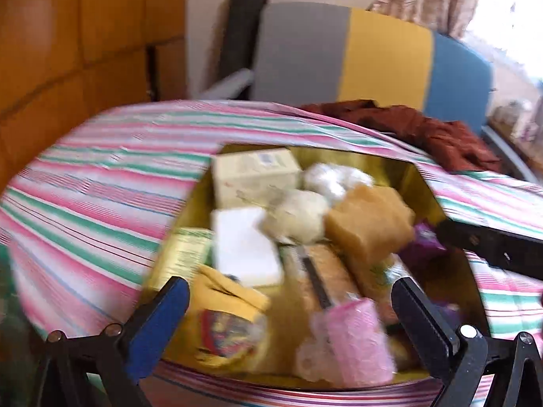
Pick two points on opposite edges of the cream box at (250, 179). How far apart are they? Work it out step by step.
Real span ≈ 9.9 cm
Edge pixels: (213, 183), (300, 174)
Span in pixels = √((300 - 213)² + (183 - 174)²) = 87 px
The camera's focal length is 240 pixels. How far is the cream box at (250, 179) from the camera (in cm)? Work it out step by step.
Depth = focal length · real span / span in pixels = 240 · 9.9 / 87 = 27.3 cm
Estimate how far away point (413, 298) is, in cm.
8.4
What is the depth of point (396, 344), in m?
0.169
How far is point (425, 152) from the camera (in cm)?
45.5
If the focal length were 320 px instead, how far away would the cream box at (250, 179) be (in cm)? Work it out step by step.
Depth = focal length · real span / span in pixels = 320 · 9.9 / 87 = 36.4 cm
